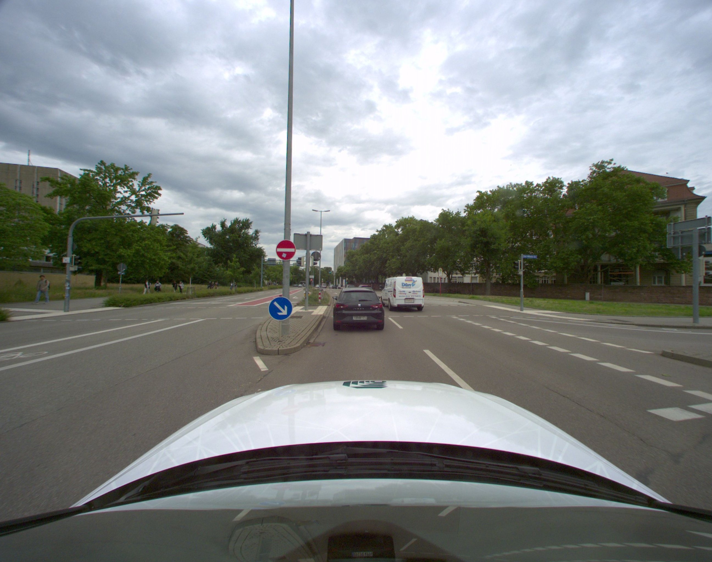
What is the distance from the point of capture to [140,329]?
9.94 m

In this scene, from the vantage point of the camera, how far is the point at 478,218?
2832 cm

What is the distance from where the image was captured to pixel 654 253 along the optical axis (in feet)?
110

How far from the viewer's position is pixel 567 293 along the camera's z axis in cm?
3973

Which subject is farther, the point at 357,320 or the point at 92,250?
the point at 92,250

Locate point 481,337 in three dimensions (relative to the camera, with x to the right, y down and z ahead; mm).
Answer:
(3512, 1676, 7765)

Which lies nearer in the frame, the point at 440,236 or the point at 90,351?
the point at 90,351

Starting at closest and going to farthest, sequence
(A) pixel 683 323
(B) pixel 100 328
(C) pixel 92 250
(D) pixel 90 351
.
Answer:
(D) pixel 90 351 → (B) pixel 100 328 → (A) pixel 683 323 → (C) pixel 92 250

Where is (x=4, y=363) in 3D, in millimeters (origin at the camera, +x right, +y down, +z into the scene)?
(-7629, 1774, 5698)

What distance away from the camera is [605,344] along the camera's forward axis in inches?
267

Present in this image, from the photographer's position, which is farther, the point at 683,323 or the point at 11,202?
the point at 11,202

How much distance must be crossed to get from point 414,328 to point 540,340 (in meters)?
3.77

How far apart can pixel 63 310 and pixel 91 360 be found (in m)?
15.9

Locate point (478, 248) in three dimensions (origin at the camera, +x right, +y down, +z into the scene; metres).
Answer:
(13.17, -3.40, 29.76)

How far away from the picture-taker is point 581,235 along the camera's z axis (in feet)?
112

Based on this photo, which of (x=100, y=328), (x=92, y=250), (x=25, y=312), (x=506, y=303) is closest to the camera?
(x=100, y=328)

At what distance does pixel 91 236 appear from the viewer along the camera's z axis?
1125 inches

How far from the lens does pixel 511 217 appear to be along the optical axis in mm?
40687

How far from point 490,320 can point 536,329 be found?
2.33 m

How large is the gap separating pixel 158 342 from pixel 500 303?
21959mm

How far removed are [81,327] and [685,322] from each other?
27043 millimetres

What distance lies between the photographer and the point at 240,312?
16033 millimetres

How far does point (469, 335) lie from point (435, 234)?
48.0 metres
